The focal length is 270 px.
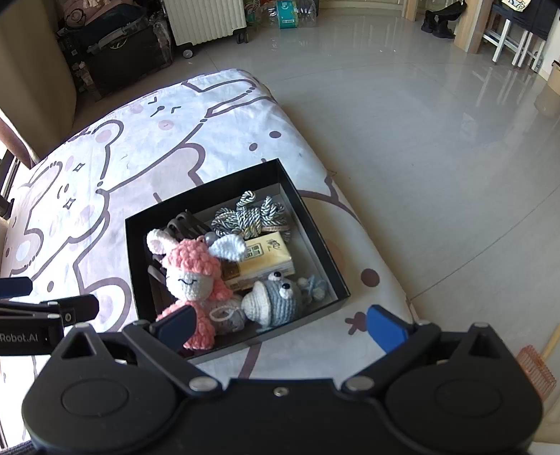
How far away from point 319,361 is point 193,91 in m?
0.565

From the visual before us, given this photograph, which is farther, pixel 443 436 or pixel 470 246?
pixel 470 246

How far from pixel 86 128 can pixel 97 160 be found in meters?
0.167

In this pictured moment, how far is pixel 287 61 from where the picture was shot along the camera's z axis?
2.929 feet

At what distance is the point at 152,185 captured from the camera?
14.94 inches

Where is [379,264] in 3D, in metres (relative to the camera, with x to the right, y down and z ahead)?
(0.122, 0.045, 0.309)

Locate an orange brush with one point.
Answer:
(536, 369)

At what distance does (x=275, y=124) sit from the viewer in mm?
432

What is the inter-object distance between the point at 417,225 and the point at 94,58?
1337 millimetres

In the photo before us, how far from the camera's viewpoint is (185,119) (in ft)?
1.513

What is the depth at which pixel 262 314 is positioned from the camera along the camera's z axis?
236mm

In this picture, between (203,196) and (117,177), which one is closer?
(203,196)

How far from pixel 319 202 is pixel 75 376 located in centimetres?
32.8

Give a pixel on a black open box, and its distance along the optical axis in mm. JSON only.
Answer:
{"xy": [314, 240], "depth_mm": 268}

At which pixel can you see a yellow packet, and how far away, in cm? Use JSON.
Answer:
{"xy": [263, 260], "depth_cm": 26.2}

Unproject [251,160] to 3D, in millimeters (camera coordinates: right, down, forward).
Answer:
(-42, -100, 388)

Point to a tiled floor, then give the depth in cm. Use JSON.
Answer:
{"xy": [421, 136], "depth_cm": 64.1}

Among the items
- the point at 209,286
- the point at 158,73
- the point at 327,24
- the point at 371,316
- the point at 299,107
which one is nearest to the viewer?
the point at 371,316

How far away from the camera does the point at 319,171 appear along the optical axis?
38.3cm

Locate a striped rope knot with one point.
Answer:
(248, 215)

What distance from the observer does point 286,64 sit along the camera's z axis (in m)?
0.880

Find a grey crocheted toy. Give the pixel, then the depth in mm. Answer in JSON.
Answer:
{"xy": [278, 301], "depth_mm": 235}

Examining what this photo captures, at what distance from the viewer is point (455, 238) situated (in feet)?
1.582
